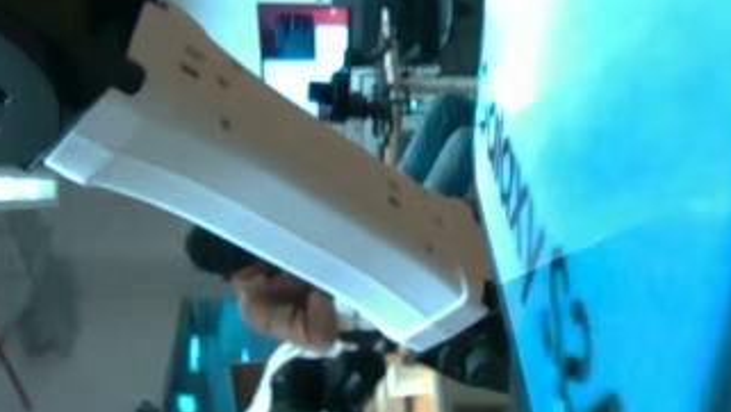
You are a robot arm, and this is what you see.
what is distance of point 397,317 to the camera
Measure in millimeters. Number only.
354

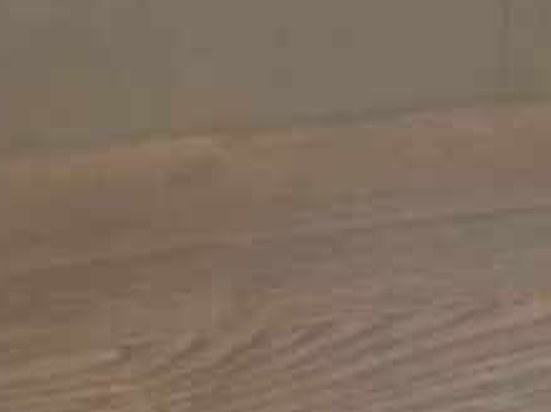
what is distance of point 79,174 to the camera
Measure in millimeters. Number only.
605

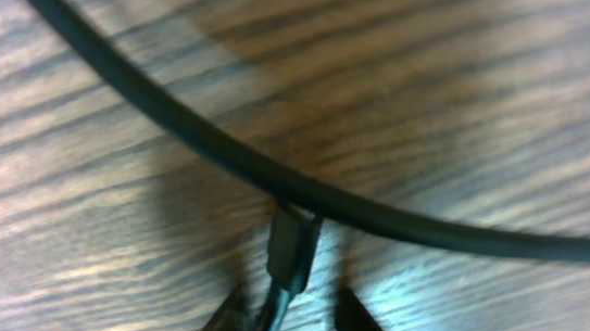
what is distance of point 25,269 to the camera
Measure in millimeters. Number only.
97

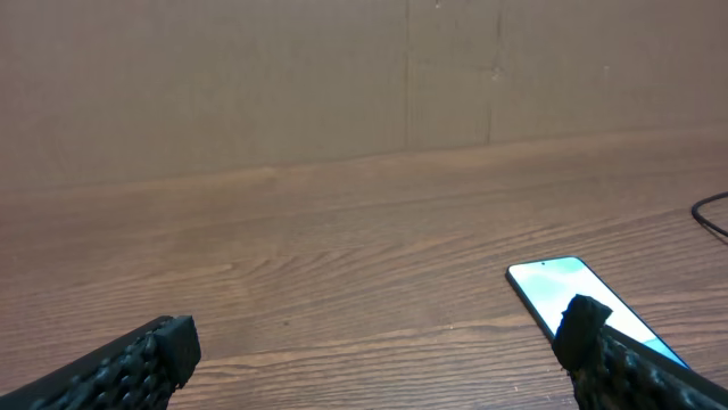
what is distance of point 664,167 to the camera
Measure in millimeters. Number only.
533

